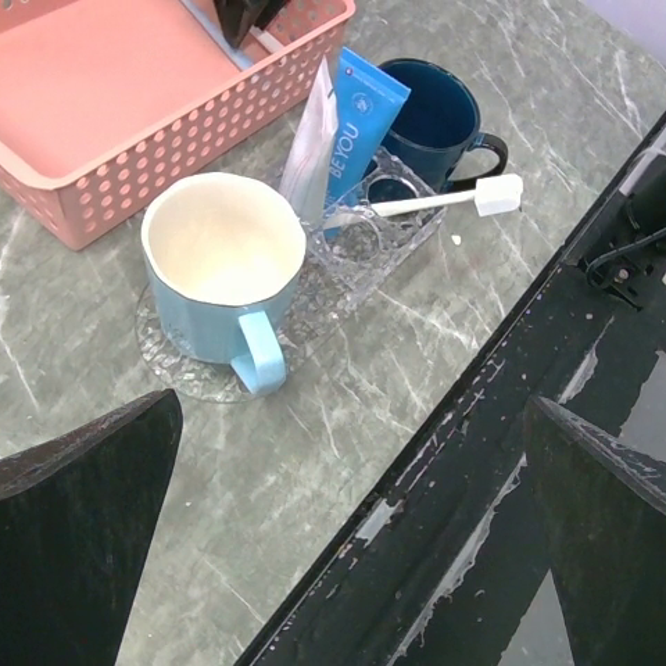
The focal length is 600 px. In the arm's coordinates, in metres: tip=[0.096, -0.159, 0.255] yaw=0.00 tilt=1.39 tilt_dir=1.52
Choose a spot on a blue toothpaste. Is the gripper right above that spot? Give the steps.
Blue toothpaste: pixel (369, 93)
Spot straight below the gripper: (246, 553)
Gap right in the image ≈ 0.029 m
Gap up in the image ≈ 0.233 m
Image right, in the arm's axes = (cos(yaw), sin(yaw)) = (cos(0.00), sin(0.00)) = (1.000, 0.000)
Image up, in the arm's axes = (-sin(yaw), cos(yaw)) = (0.000, 1.000)
Move = gap right × image right + gap up × image up = 0.029 × (1.000, 0.000) + 0.233 × (0.000, 1.000) = (0.029, 0.233) m
Target = tip + move = (0.096, -0.159) + (0.029, 0.233) = (0.125, 0.074) m
Length of the move = √(0.029² + 0.233²) = 0.235 m
Lined up (within 0.02 m)? 0.235 ≥ 0.02, so no
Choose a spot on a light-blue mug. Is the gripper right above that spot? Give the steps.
Light-blue mug: pixel (222, 235)
Spot straight below the gripper: (246, 553)
Gap right in the image ≈ -0.040 m
Gap up in the image ≈ 0.163 m
Image right, in the arm's axes = (cos(yaw), sin(yaw)) = (cos(0.00), sin(0.00)) = (1.000, 0.000)
Image up, in the arm's axes = (-sin(yaw), cos(yaw)) = (0.000, 1.000)
Move = gap right × image right + gap up × image up = -0.040 × (1.000, 0.000) + 0.163 × (0.000, 1.000) = (-0.040, 0.163) m
Target = tip + move = (0.096, -0.159) + (-0.040, 0.163) = (0.056, 0.004) m
Length of the move = √((-0.040)² + 0.163²) = 0.168 m
Lined up (within 0.02 m)? 0.168 ≥ 0.02, so no
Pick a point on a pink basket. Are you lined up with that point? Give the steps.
Pink basket: pixel (88, 96)
Spot straight below the gripper: (246, 553)
Gap right in the image ≈ -0.160 m
Gap up in the image ≈ 0.327 m
Image right, in the arm's axes = (cos(yaw), sin(yaw)) = (cos(0.00), sin(0.00)) = (1.000, 0.000)
Image up, in the arm's axes = (-sin(yaw), cos(yaw)) = (0.000, 1.000)
Move = gap right × image right + gap up × image up = -0.160 × (1.000, 0.000) + 0.327 × (0.000, 1.000) = (-0.160, 0.327) m
Target = tip + move = (0.096, -0.159) + (-0.160, 0.327) = (-0.064, 0.168) m
Length of the move = √((-0.160)² + 0.327²) = 0.364 m
Lined up (within 0.02 m)? 0.364 ≥ 0.02, so no
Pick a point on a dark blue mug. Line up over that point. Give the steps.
Dark blue mug: pixel (434, 132)
Spot straight below the gripper: (246, 553)
Gap right in the image ≈ 0.113 m
Gap up in the image ≈ 0.329 m
Image right, in the arm's axes = (cos(yaw), sin(yaw)) = (cos(0.00), sin(0.00)) = (1.000, 0.000)
Image up, in the arm's axes = (-sin(yaw), cos(yaw)) = (0.000, 1.000)
Move = gap right × image right + gap up × image up = 0.113 × (1.000, 0.000) + 0.329 × (0.000, 1.000) = (0.113, 0.329) m
Target = tip + move = (0.096, -0.159) + (0.113, 0.329) = (0.209, 0.170) m
Length of the move = √(0.113² + 0.329²) = 0.348 m
Lined up before the move (within 0.02 m)? 0.348 ≥ 0.02, so no
